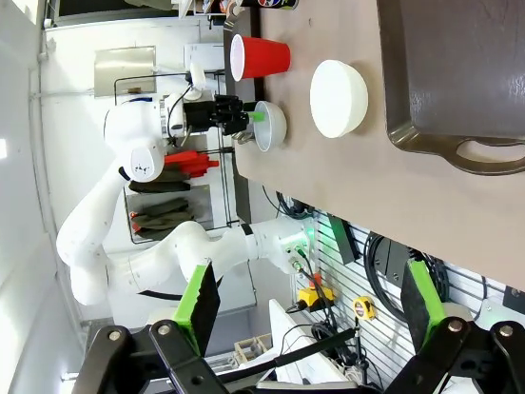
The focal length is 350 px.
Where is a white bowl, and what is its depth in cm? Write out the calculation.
Pixel: (271, 131)
Endpoints: (270, 103), (270, 149)
Apparent size = 149 - 103 = 46 px
Actual size ≈ 10.3 cm
Distance = focal length * actual size / apparent size = 350 * 10.3 / 46 = 78.4 cm
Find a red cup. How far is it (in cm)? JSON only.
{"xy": [256, 56], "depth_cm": 64.3}
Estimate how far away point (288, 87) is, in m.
0.719
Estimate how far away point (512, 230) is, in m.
0.297
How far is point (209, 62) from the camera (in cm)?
390.6
